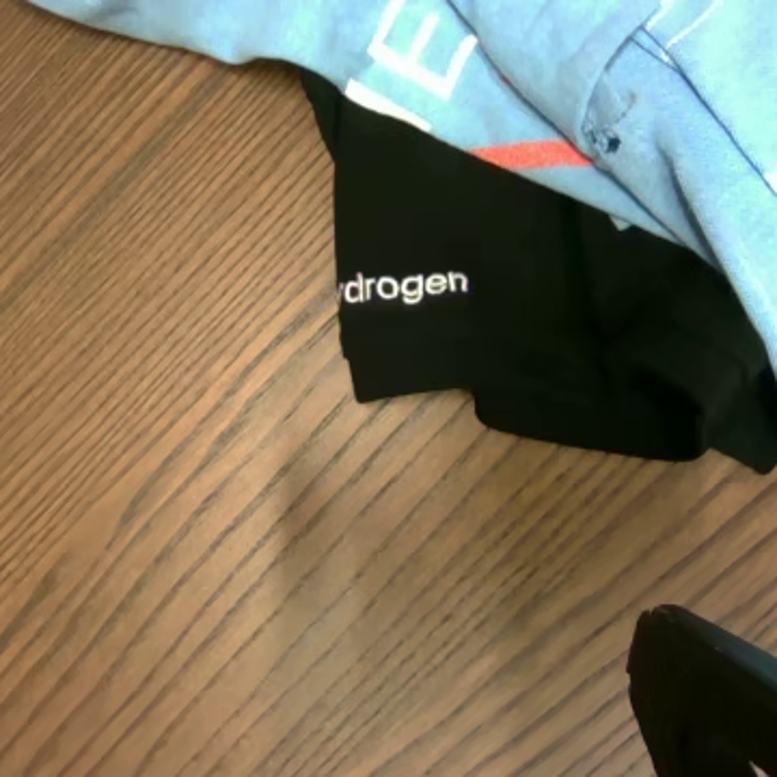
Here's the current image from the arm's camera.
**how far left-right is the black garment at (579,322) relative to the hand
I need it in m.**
Probably 0.083 meters right.

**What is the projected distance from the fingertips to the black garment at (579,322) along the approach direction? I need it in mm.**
130 millimeters in the pointing direction.

